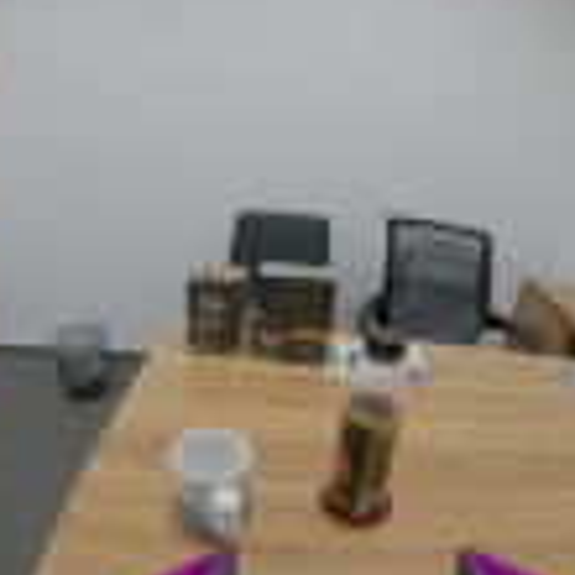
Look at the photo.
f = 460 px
### How far is pixel (39, 457) from where the picture was taken? No need to be exact.
153cm

### So how far away from us is the bin @ (86, 352) in this picture? No need to be exact.
184cm

### How much distance separates the camera from pixel (222, 394)? No need to be exact.
72cm

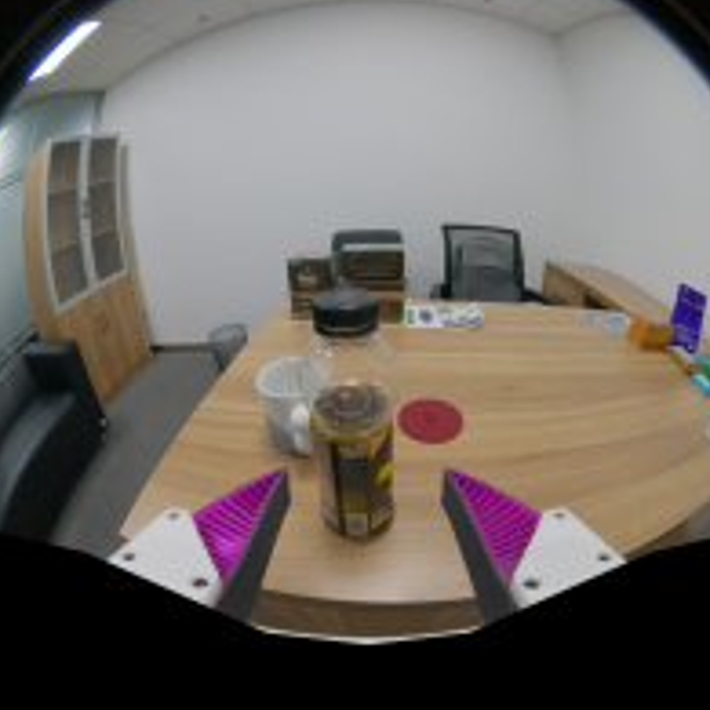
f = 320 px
### How far is the round wooden table @ (580, 405) from where the picture was taken? No need to be exact.
41cm

### So how far away from us is pixel (234, 282) in this picture? No need to be exact.
199cm

### How much distance separates the camera from pixel (569, 387)? No need to be exact.
46cm

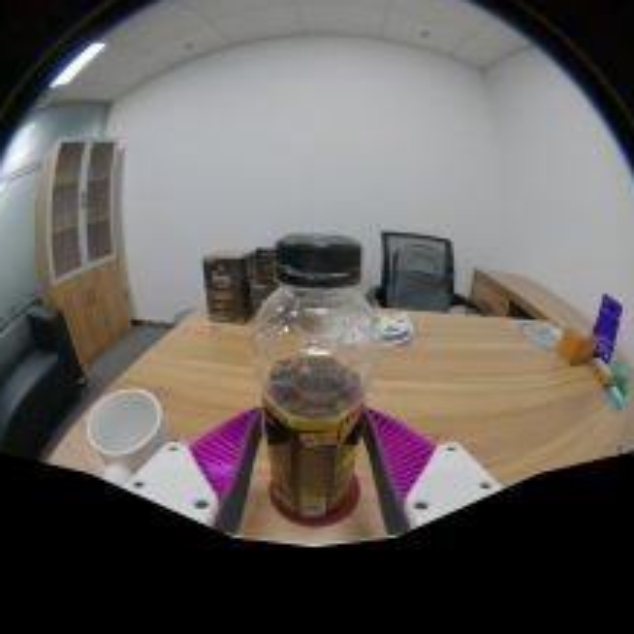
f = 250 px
### How far is the table @ (484, 385) from where the picture was taken? No need to be exact.
35cm

### So how far away from us is the white cup @ (126, 428) in this picture? No need to be exact.
19cm

### How much distance separates the camera from pixel (193, 280)? No need to be exact.
183cm

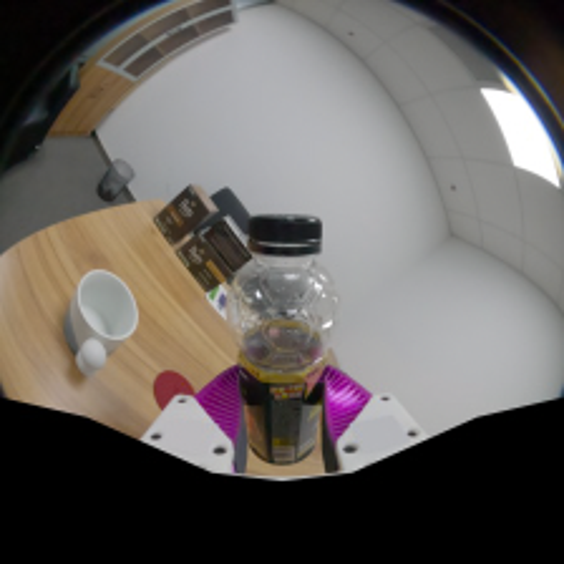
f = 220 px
### How far is the white cup @ (104, 305) from where the picture was taken? No need to be exact.
22cm

### So how far away from us is pixel (338, 119) in this picture? No need to be exact.
142cm

### How much distance separates the camera from pixel (270, 195)? No need to be exact.
164cm

